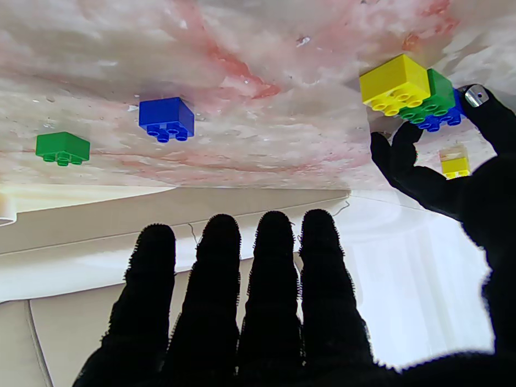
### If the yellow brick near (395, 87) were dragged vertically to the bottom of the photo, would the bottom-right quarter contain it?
Yes

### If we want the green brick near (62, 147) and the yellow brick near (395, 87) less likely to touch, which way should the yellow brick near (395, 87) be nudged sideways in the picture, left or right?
Right

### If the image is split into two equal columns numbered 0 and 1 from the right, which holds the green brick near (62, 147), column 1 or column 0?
Column 1

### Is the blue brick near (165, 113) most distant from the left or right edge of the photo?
Right

